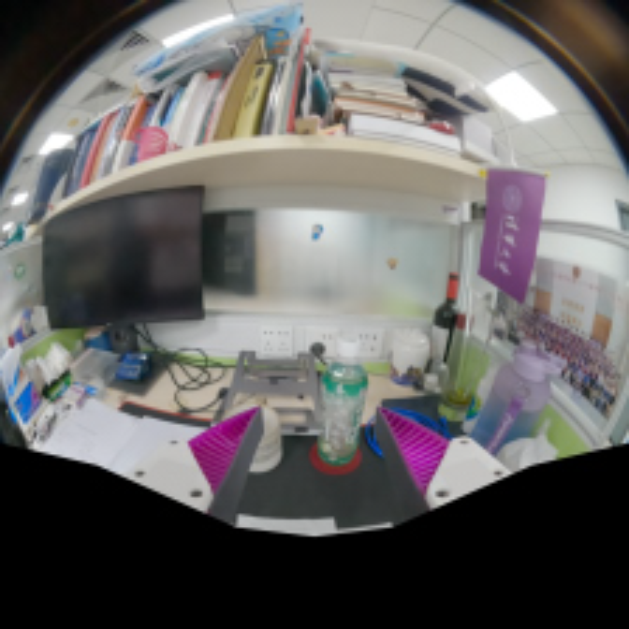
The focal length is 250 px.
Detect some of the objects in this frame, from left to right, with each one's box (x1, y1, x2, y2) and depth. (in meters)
1. white paper: [110, 418, 208, 475]; 0.332 m
2. red round coaster: [309, 444, 362, 475]; 0.351 m
3. green clear plastic bottle: [317, 337, 368, 466]; 0.280 m
4. book: [348, 115, 461, 154]; 0.266 m
5. blue cable: [365, 407, 452, 458]; 0.401 m
6. wine bottle: [432, 272, 458, 365]; 0.536 m

